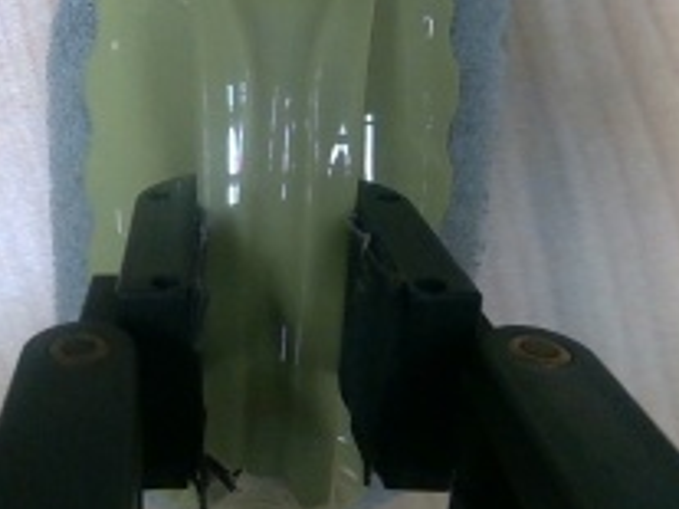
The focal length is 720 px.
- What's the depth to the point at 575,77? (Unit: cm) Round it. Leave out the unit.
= 17
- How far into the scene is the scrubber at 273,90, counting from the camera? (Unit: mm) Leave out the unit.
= 91
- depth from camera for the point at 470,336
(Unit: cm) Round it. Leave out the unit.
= 8
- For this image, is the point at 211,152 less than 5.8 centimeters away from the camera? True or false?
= false
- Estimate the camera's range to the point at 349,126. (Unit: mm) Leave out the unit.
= 95
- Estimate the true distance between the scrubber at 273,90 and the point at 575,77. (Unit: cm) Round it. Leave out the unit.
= 10
